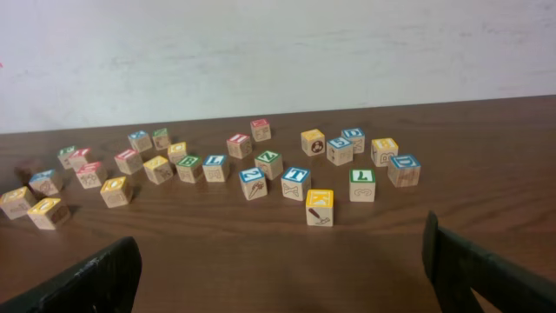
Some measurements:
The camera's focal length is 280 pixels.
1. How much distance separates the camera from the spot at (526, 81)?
Roughly 53.7 cm from the viewpoint.
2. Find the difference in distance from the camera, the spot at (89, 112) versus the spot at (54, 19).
by 10.7 cm
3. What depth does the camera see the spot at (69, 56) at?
Approximately 60.3 cm.
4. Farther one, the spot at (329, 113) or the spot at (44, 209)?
The spot at (329, 113), by depth.
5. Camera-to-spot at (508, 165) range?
Maybe 37.7 cm.
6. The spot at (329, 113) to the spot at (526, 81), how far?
approx 37.8 cm
